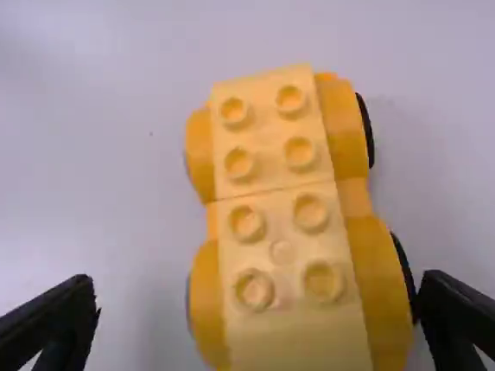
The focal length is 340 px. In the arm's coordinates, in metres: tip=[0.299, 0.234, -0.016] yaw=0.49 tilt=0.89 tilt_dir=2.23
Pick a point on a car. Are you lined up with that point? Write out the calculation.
Car: pixel (280, 214)
Going straight down, the gripper lands at: (258, 291)
Offset right in the picture ~ 0.009 m
Offset up in the picture ~ 0.018 m
Picture right, in the arm's axes = (cos(yaw), sin(yaw)) = (cos(0.49), sin(0.49)) = (0.882, 0.471)
Picture up, in the arm's axes = (-sin(yaw), cos(yaw)) = (-0.471, 0.882)
Move = offset right * picture right + offset up * picture up = 0.009 * (0.882, 0.471) + 0.018 * (-0.471, 0.882) = (-0.001, 0.020) m
Goal = tip + move = (0.299, 0.234) + (-0.001, 0.020) = (0.298, 0.254) m
Distance to move = sqrt((-0.001)**2 + 0.020**2) = 0.02002 m
Lined up (within 0.02 m)? 0.02002 >= 0.02, so no
